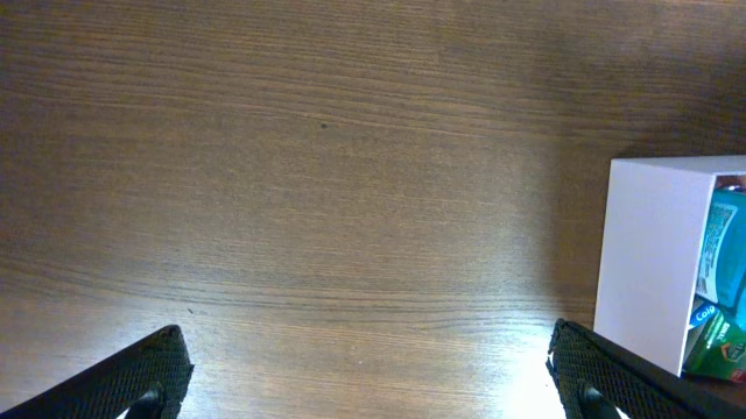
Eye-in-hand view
1. Give the along-axis distance from the fingertip plane to the blue bottle at (720,281).
[A] 4.8 centimeters
[B] 10.2 centimeters
[B] 10.2 centimeters
2. Give the along-axis distance from the fingertip plane to the green soap bar.
[A] 30.9 centimeters
[B] 14.7 centimeters
[C] 135.8 centimeters
[D] 64.7 centimeters
[B] 14.7 centimeters
3. For the fingers to point straight at the green soap bar, how much horizontal and vertical travel is needed?
[A] 27.4 centimeters to the left, then 16.8 centimeters up
[B] 27.4 centimeters to the left, then 16.8 centimeters down
[C] 27.4 centimeters to the right, then 16.8 centimeters up
[D] 27.4 centimeters to the right, then 16.8 centimeters down
[D] 27.4 centimeters to the right, then 16.8 centimeters down
4. State whether the blue bottle at (720,281) appears left or right of the gripper.
[A] left
[B] right
[B] right
